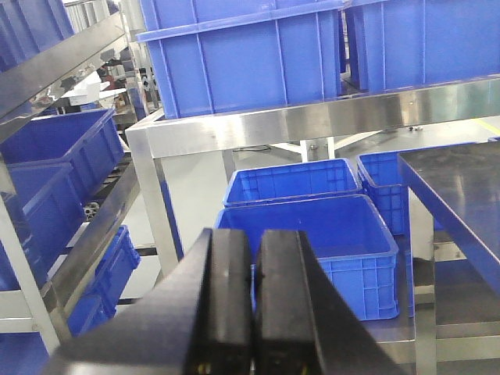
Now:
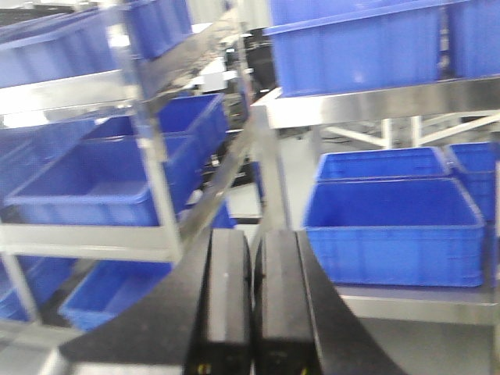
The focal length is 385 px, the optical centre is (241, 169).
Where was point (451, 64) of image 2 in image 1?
[353, 76]
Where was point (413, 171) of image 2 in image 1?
[326, 185]
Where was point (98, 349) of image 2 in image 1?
on the gripper
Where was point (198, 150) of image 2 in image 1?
[81, 178]
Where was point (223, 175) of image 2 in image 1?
[114, 207]
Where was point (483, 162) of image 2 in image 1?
[393, 173]
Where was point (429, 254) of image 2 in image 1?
[345, 287]
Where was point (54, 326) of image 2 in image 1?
out of view
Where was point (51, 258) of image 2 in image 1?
out of view
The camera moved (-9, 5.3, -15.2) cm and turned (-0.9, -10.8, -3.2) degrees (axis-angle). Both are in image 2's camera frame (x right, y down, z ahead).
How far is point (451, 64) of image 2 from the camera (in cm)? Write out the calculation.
Match in image 1: (353, 76)
Lens distortion: small
Without the rotation = (353, 76) rotated by (0.9, 10.8, 3.2) degrees = (444, 71)
Disparity in x = 444 - 451 = -7 px, too small to triangulate
Depth by eye ~ 83.8 cm
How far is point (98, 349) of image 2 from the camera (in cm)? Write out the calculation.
Match in image 1: it moves with the camera, so can't triangulate
Depth by eye ~ 5.9 cm
